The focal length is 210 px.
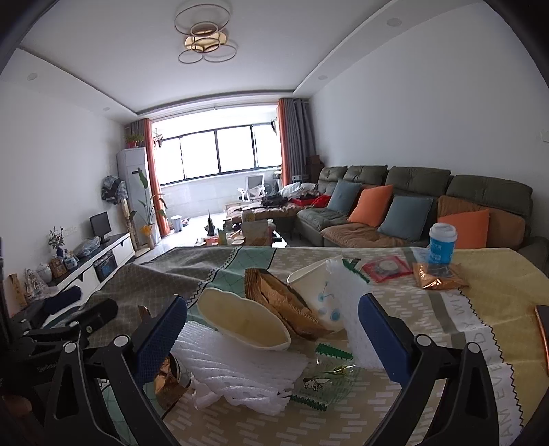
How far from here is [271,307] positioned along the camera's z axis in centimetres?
19.2

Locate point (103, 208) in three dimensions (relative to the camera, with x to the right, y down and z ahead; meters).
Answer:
(-2.466, -0.421, 2.356)

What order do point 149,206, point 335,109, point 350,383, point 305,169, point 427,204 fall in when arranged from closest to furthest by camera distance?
point 350,383 → point 427,204 → point 335,109 → point 149,206 → point 305,169

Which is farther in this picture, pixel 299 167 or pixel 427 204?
pixel 299 167

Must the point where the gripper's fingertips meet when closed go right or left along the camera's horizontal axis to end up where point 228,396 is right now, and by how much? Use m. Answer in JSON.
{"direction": "left", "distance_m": 0.025}

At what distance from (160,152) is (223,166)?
5.533 feet

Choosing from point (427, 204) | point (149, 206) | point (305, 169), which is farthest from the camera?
point (305, 169)

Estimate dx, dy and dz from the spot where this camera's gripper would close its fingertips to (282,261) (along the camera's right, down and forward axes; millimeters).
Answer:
(23, 13, 286)

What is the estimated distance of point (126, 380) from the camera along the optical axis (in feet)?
0.130

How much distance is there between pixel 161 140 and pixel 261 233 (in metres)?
4.672

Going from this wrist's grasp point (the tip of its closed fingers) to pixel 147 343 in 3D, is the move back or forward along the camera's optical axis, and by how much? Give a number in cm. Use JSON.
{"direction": "back", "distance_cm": 6.9}

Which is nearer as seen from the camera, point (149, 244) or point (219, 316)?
point (219, 316)

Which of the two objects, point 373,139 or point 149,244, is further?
point 149,244

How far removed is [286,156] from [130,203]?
287.0 cm

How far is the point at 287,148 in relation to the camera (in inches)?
144.70

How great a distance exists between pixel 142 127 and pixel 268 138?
3.046m

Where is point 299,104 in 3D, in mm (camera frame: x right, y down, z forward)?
(543, -2557, 3481)

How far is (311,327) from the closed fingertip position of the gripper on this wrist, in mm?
76

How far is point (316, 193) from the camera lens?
2940 millimetres

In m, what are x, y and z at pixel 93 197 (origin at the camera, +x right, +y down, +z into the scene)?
(-2.456, -0.550, 2.119)

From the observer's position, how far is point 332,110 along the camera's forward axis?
9.291 ft

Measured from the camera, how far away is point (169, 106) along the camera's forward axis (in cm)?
285.1

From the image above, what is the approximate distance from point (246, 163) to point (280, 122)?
1.678 m

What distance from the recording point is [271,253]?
448mm

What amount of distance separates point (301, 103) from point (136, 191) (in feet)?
11.228

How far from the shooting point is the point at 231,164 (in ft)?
16.281

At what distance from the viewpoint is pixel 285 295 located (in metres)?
0.190
